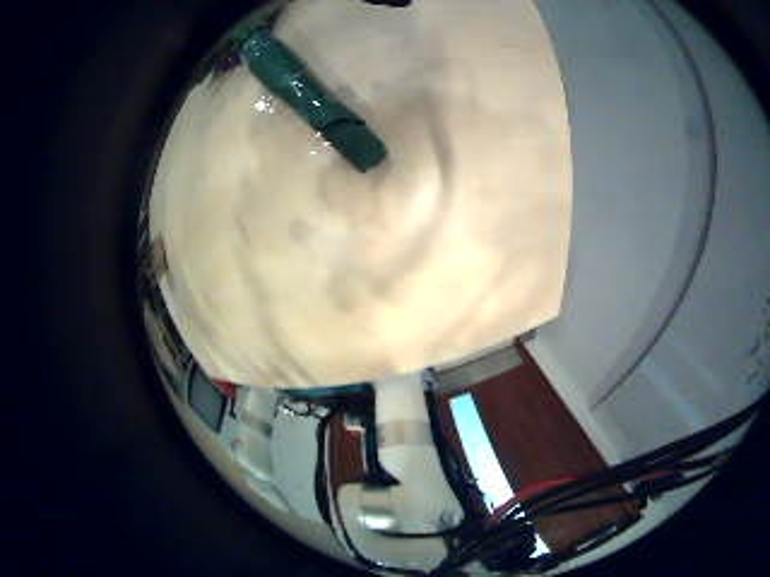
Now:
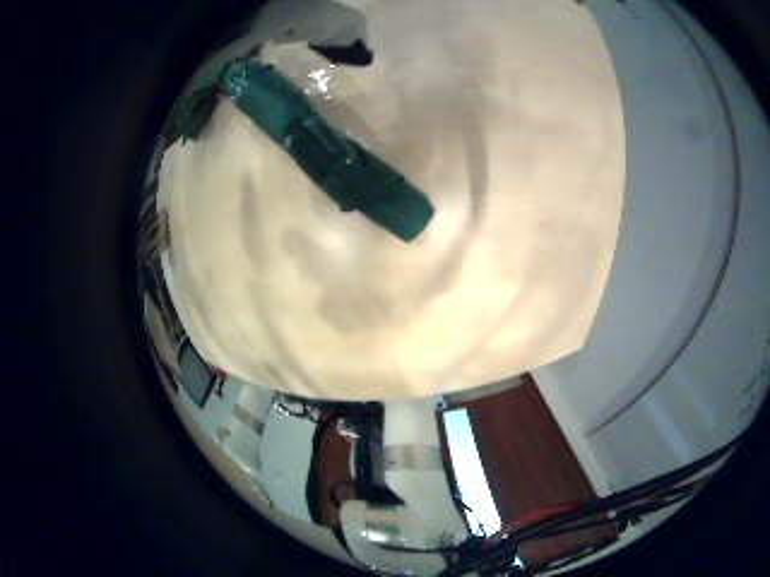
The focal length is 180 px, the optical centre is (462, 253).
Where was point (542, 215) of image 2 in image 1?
[495, 185]
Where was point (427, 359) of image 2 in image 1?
[411, 332]
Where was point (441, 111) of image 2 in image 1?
[392, 108]
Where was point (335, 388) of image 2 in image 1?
[330, 374]
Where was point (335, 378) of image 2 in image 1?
[332, 364]
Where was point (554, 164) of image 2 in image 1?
[500, 139]
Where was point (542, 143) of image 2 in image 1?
[486, 121]
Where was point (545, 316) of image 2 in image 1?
[516, 281]
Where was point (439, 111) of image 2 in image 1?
[390, 108]
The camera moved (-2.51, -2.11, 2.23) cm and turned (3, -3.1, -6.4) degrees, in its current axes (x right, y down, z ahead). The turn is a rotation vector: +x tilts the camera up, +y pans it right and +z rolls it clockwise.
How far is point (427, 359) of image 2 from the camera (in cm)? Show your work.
In image 1: (411, 332)
Lens distortion: too large to triangulate
Depth: about 20.6 cm
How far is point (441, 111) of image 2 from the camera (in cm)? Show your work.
In image 1: (392, 108)
Lens distortion: too large to triangulate
Depth: about 11.4 cm
